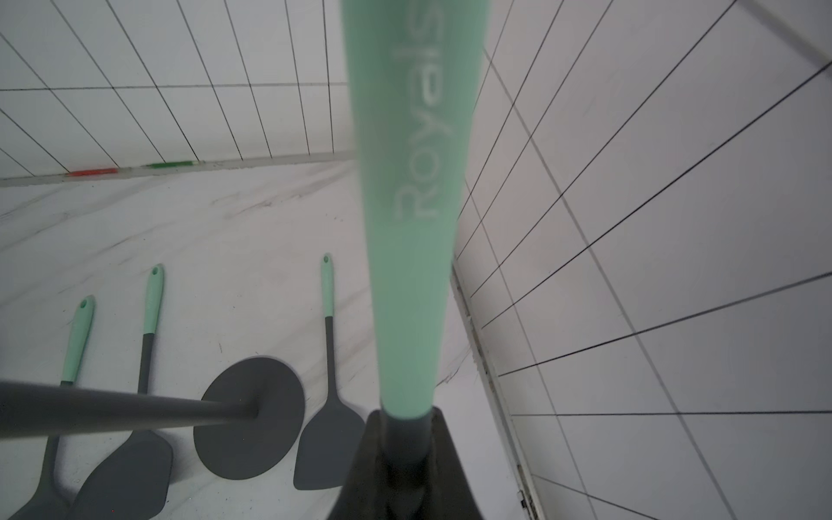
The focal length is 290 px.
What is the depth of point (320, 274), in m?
0.50
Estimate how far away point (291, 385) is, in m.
0.42
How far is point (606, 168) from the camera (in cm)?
25.4
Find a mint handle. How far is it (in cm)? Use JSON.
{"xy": [157, 273], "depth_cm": 45.7}
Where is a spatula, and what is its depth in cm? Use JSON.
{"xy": [330, 436], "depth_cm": 39.2}
